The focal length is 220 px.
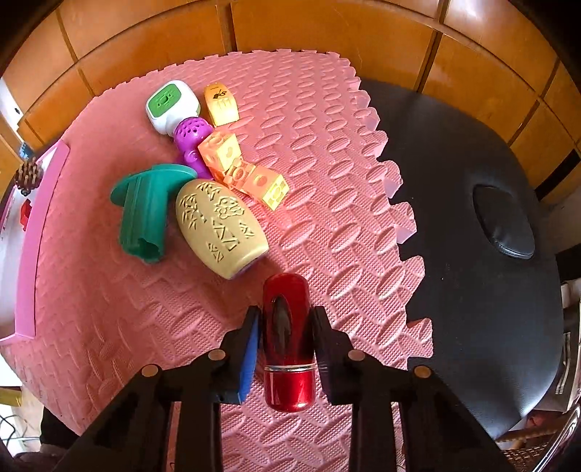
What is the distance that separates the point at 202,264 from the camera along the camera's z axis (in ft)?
0.463

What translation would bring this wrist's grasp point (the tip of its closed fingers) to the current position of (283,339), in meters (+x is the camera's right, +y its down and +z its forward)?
(-0.002, 0.004, -0.029)

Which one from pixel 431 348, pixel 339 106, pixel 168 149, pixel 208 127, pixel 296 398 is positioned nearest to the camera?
pixel 296 398

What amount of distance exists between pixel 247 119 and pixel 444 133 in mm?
281

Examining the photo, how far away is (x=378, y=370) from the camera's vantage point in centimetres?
6.7

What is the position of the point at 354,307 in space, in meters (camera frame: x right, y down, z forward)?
(0.042, 0.033, 0.130)

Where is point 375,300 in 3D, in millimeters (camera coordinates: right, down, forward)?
(57, 30, 132)

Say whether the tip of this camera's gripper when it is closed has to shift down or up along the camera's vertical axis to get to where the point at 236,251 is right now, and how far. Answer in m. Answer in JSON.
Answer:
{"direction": "up", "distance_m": 0.038}

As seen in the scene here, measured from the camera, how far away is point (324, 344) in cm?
8.5

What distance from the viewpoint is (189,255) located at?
5.64 inches

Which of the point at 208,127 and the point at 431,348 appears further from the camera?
the point at 208,127

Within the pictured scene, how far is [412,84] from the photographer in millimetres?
314

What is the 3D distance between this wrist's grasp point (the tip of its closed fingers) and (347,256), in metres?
0.054

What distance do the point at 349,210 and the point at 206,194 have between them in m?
0.099

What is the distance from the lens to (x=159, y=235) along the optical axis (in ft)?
0.420

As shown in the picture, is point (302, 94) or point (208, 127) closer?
point (208, 127)

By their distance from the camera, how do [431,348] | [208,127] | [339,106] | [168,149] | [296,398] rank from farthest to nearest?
[339,106] → [168,149] → [208,127] → [431,348] → [296,398]

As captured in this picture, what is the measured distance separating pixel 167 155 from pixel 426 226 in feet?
0.813

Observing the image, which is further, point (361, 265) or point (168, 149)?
point (168, 149)

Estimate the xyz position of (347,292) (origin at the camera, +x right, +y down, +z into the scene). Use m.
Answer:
(0.038, 0.025, 0.134)

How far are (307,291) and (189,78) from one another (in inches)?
14.30

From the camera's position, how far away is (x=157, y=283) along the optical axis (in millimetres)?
136

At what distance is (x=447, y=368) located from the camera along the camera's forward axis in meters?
0.124

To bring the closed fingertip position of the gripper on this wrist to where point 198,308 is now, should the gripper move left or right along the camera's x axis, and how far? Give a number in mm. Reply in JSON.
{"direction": "left", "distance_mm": 56}

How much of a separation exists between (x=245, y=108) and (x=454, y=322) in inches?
11.39

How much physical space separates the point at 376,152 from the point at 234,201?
14.2 centimetres

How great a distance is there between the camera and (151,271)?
0.139 metres
